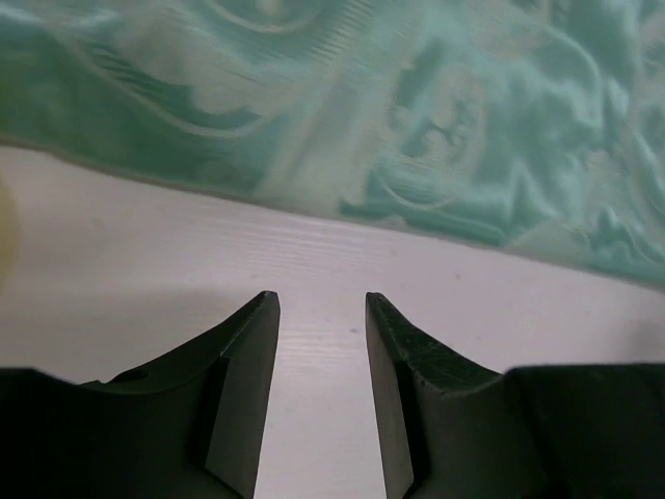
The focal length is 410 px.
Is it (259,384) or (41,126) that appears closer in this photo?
(259,384)

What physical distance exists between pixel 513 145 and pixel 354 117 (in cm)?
10.1

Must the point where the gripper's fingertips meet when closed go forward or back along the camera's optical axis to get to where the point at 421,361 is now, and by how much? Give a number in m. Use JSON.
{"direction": "back", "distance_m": 0.067}

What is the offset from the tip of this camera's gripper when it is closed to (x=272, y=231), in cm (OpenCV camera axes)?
(-2.4, -2.8, 4.2)

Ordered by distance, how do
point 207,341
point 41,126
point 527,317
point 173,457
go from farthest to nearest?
point 527,317 > point 41,126 > point 207,341 > point 173,457

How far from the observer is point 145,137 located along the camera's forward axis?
0.15m

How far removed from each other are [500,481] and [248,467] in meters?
0.08

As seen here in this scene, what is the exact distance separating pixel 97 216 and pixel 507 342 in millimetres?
250

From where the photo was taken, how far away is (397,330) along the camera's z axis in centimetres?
10.3

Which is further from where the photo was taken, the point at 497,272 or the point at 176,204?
the point at 497,272

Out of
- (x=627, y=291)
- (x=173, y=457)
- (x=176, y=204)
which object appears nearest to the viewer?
(x=173, y=457)

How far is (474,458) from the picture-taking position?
0.144 ft

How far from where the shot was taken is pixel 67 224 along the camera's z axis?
0.517ft

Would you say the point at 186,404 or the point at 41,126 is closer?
the point at 186,404

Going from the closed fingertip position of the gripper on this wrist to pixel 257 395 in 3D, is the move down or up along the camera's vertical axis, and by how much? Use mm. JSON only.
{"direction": "down", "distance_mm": 22}

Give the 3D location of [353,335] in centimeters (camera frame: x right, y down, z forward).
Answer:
(1.0, 4.4, 22.3)

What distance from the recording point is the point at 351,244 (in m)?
0.21

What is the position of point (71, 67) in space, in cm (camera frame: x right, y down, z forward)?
(-8.3, -5.9, 12.6)

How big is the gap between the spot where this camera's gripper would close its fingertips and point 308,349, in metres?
0.07

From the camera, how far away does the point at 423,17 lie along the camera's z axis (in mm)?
190

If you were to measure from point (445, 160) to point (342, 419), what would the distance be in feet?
0.50

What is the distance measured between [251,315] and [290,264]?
0.08 meters

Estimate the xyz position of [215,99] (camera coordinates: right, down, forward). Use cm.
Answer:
(-4.4, -5.7, 14.8)

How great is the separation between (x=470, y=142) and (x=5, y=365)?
234mm

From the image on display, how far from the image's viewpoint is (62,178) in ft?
0.51

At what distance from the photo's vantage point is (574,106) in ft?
0.78

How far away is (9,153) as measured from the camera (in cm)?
14.6
